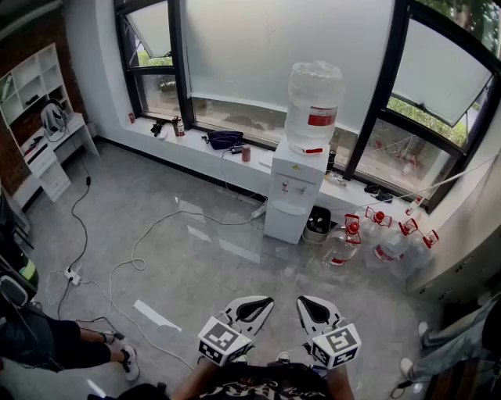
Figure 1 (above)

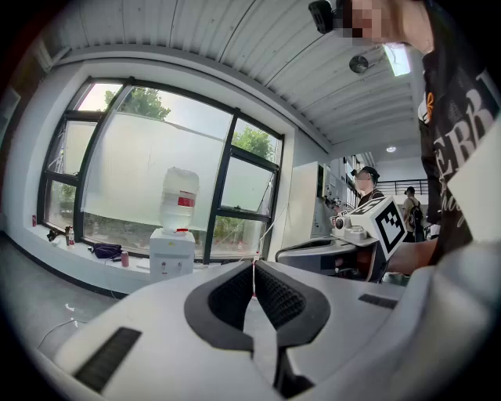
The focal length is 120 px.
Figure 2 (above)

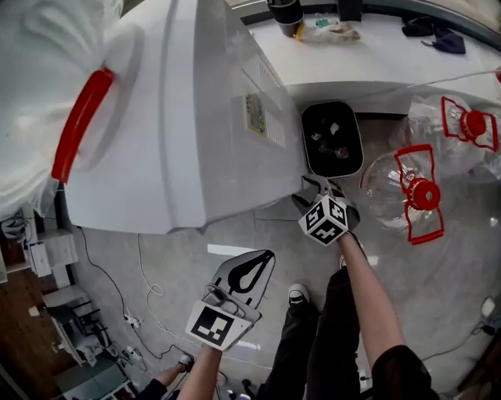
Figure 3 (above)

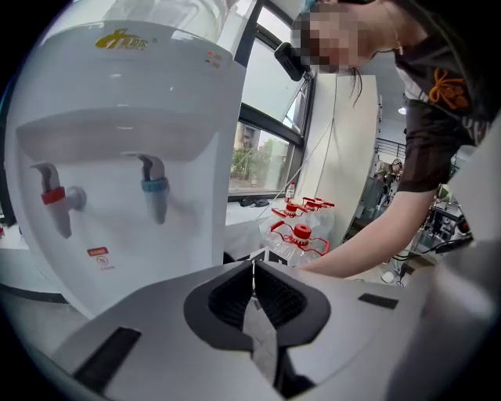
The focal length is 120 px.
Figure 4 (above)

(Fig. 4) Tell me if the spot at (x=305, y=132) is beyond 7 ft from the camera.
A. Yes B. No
B
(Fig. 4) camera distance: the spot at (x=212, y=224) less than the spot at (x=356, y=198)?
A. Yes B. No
A
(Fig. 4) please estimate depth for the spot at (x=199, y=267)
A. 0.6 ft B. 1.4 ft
A
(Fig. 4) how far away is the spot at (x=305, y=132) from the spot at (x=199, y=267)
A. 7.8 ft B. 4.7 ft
B
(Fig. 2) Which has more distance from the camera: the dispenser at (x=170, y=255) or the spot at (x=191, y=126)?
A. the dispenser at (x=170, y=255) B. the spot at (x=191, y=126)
B
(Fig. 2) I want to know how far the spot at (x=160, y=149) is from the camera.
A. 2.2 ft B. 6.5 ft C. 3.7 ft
C
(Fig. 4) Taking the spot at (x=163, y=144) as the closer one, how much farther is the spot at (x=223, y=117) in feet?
0.1 ft
